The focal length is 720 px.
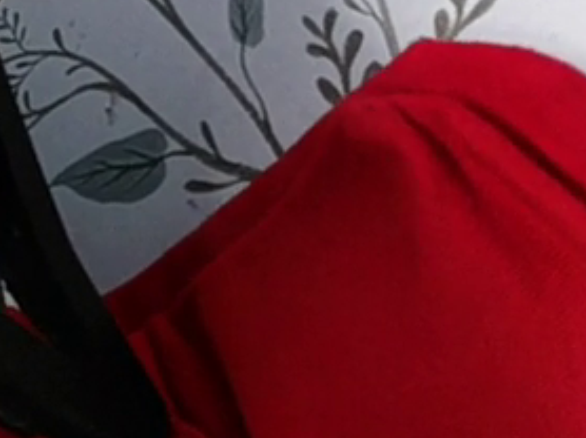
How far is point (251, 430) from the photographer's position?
3.78 inches

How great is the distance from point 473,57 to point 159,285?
6.3 centimetres

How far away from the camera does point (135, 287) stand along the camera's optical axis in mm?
122

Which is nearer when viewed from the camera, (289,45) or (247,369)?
(247,369)

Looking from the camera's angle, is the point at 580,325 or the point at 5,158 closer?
the point at 580,325

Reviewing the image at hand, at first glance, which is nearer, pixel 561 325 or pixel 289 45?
pixel 561 325

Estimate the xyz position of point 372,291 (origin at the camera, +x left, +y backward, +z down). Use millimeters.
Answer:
(-10, -95, 9)

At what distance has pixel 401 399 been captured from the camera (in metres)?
0.089

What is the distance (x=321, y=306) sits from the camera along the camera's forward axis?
9.8 centimetres

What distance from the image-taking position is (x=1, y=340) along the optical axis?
8.1 cm

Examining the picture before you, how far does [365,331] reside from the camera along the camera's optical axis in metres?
0.093

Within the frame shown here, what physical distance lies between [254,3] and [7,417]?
0.288ft

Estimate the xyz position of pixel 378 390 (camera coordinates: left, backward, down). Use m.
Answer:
(-0.011, -0.090, 0.022)

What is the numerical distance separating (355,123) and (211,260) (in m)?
0.032

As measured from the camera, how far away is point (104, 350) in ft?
0.326

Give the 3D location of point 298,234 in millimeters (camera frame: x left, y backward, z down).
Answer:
(-1, -104, 2)

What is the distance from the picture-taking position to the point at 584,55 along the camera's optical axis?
0.320 feet

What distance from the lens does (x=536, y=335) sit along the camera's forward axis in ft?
0.272

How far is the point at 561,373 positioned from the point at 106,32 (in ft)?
0.390

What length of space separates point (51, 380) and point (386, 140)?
0.054m

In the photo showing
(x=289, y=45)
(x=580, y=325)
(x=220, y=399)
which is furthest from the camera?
(x=289, y=45)

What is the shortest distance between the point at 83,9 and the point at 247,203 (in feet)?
0.256

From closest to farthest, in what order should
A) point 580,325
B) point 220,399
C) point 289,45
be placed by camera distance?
point 580,325 < point 220,399 < point 289,45
